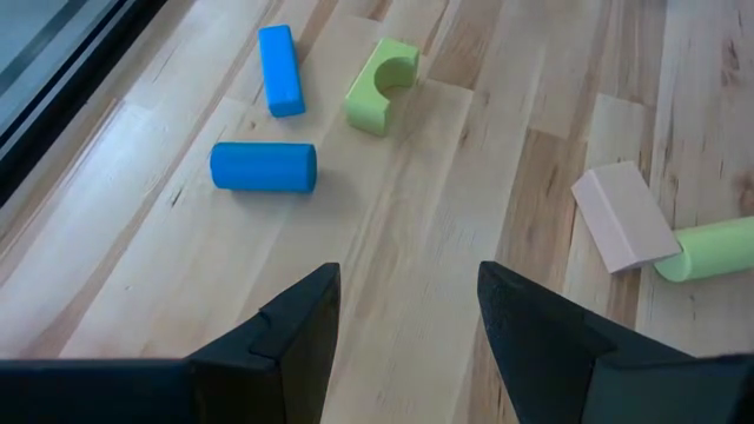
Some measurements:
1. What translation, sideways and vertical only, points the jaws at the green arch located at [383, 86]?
8 mm to the left / 49 mm up
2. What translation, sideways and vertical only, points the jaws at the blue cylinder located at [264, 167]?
82 mm to the left / 2 mm up
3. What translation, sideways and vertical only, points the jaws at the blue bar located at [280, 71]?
83 mm to the left / 60 mm up
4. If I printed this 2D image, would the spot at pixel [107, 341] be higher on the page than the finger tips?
no
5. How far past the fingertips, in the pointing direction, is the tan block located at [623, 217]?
110 mm
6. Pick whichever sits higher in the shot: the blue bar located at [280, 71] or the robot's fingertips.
the blue bar located at [280, 71]
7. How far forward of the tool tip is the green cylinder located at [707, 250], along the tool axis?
97 mm
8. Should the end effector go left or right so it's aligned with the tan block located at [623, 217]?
right
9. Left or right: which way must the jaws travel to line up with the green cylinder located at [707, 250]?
right
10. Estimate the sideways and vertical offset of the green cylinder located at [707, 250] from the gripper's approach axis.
174 mm to the right / 36 mm down
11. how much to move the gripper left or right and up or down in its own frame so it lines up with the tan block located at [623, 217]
131 mm to the right / 21 mm down
